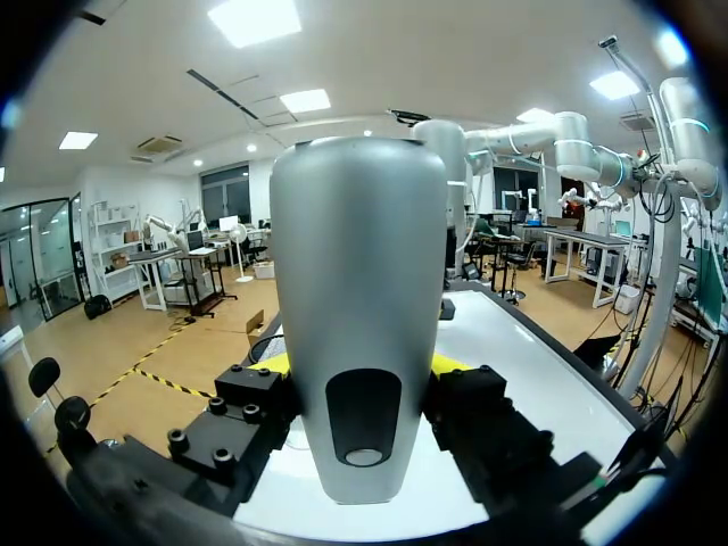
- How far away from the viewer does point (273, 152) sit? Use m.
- about 4.835 m
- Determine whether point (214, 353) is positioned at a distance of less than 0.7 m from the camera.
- no
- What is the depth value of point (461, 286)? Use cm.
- about 78.3 cm
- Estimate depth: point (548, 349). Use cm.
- about 35.6 cm
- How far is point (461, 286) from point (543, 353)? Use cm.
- about 44.1 cm
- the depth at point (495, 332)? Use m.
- about 0.465 m
